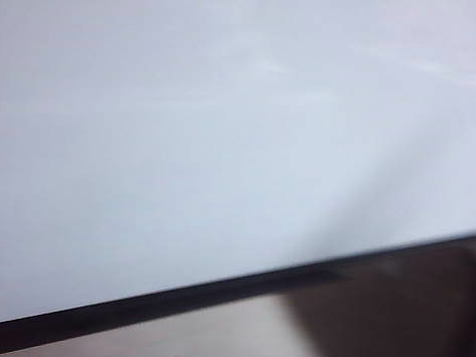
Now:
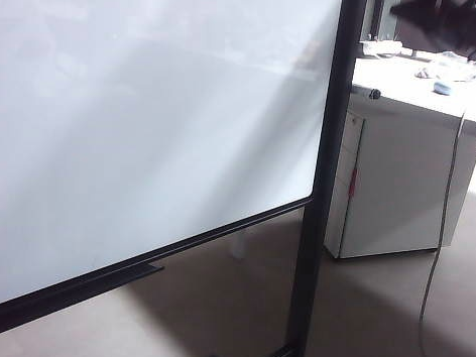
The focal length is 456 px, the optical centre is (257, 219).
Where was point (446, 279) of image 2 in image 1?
out of view
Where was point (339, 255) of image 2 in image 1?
out of view
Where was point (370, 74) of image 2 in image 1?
out of view
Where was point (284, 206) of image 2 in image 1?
out of view
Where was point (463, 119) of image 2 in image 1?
out of view
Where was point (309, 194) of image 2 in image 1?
out of view
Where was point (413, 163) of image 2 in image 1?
out of view
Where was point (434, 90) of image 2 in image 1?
out of view
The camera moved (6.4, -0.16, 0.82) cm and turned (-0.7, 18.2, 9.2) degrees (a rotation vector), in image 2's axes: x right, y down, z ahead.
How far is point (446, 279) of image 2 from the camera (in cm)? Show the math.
Same point in image 1: out of view, so can't triangulate
Depth: about 194.7 cm
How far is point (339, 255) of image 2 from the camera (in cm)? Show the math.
Same point in image 1: out of view, so can't triangulate
Depth: about 201.9 cm
